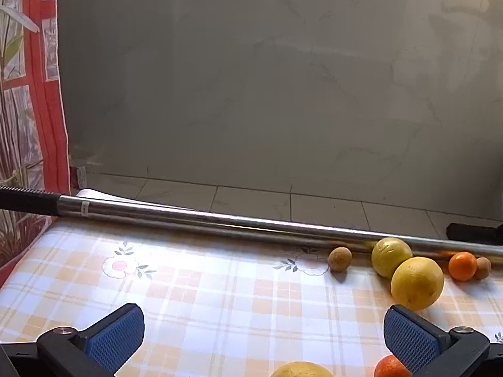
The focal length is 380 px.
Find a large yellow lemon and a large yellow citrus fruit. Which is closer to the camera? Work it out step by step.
Large yellow lemon: at (392, 251), depth ≈ 40.4 cm
Large yellow citrus fruit: at (417, 281), depth ≈ 35.4 cm
Depths: 35.4 < 40.4
Closer: large yellow citrus fruit
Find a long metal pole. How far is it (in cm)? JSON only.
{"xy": [90, 208], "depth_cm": 44.4}
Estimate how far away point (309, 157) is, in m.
1.47
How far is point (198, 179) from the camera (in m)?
1.55
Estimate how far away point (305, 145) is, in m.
1.44
